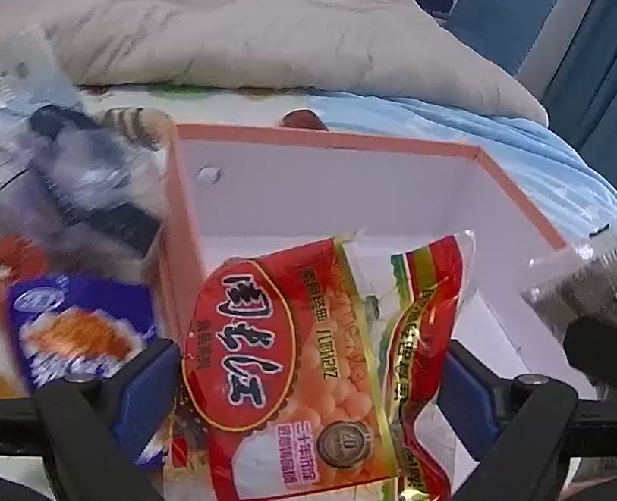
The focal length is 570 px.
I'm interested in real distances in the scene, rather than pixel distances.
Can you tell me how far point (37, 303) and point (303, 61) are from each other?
0.52 metres

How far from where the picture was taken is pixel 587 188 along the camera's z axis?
0.83m

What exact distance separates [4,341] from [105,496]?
35.9cm

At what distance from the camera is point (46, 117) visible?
392mm

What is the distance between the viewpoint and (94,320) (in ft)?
1.23

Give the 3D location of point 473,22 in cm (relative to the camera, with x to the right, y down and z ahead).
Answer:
(55.3, -75.8, 173.7)

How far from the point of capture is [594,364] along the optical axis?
6.30 inches

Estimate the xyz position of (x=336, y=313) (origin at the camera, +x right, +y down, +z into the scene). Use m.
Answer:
(0.007, 0.016, 0.145)

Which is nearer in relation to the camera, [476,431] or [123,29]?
[476,431]

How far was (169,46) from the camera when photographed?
0.67 meters

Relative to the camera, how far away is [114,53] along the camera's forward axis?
0.64 meters

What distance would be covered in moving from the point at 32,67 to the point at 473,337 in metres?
0.52

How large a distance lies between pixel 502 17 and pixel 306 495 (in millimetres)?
1823

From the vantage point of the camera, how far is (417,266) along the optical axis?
14.6 centimetres

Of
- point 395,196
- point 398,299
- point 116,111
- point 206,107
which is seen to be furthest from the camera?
point 206,107

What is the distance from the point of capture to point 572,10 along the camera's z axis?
2031 mm

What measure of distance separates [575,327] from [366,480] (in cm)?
8.6

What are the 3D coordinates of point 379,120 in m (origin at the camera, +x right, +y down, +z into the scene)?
(0.098, -0.178, 0.766)

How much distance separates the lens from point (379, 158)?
19.95 inches

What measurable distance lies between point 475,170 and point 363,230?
0.417 feet

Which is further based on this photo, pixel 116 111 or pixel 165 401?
pixel 116 111

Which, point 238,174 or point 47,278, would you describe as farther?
point 238,174

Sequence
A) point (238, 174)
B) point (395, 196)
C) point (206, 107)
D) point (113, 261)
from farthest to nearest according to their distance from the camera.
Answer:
point (206, 107) > point (395, 196) > point (238, 174) > point (113, 261)
